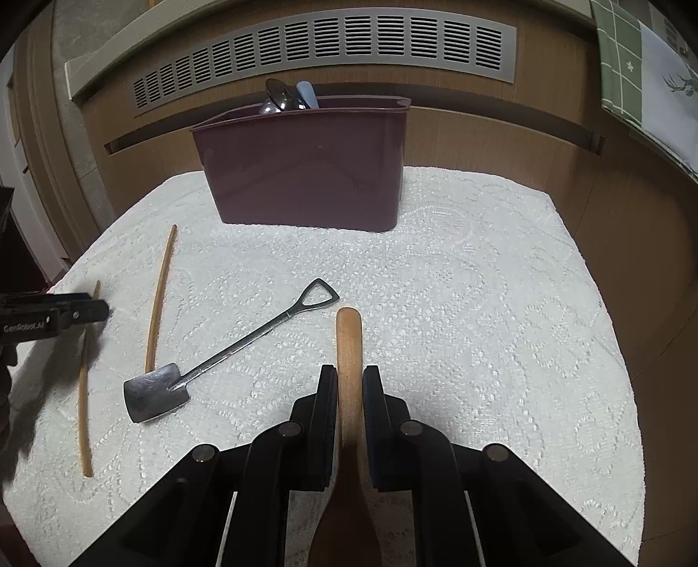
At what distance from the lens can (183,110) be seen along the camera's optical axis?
32.2 cm

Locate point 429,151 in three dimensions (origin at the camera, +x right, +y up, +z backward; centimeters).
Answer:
(9.9, 16.5, -31.6)

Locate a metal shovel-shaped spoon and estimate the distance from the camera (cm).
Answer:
(222,353), 15.1 cm

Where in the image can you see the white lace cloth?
[489, 311]

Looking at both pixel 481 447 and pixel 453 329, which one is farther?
pixel 453 329

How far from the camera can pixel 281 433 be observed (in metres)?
0.072

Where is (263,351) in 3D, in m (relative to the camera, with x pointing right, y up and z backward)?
(-0.049, -0.038, -0.152)

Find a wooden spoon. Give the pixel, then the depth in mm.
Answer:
(349, 339), 145 mm

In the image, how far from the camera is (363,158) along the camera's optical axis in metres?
0.189

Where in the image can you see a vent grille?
(323, 50)

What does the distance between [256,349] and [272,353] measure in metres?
0.011

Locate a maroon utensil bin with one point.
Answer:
[305, 165]

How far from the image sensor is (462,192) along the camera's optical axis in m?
0.282

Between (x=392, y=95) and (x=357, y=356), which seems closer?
(x=357, y=356)

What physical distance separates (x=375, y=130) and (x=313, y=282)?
11.3 centimetres

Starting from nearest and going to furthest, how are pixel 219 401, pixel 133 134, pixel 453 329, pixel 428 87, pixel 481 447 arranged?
1. pixel 481 447
2. pixel 219 401
3. pixel 453 329
4. pixel 428 87
5. pixel 133 134

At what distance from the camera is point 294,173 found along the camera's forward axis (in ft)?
0.685

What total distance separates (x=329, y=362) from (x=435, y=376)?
56 mm

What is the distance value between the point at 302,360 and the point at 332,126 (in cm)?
15.4

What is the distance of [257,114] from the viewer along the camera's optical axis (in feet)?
0.795

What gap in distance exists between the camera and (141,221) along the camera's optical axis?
0.949 ft

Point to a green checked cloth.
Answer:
[627, 59]

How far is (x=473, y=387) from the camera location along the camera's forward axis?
129mm
